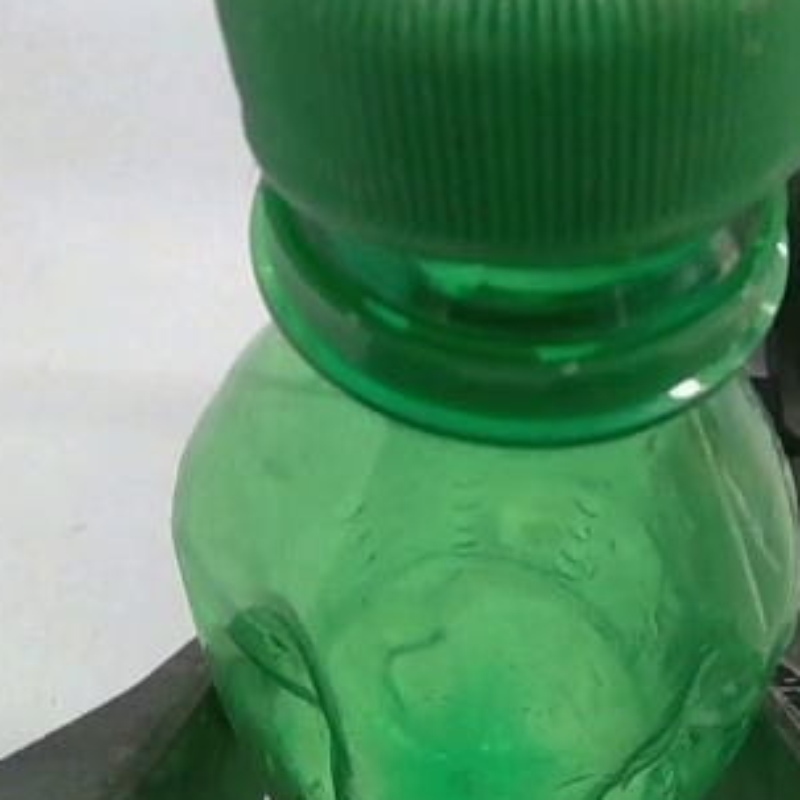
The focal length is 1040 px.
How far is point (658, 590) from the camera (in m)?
0.09
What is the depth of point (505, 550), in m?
0.08
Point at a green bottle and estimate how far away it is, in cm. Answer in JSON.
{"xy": [484, 529], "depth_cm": 7.9}
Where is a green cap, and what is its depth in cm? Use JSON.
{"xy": [502, 62], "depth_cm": 4.8}
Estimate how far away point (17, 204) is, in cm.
43.2
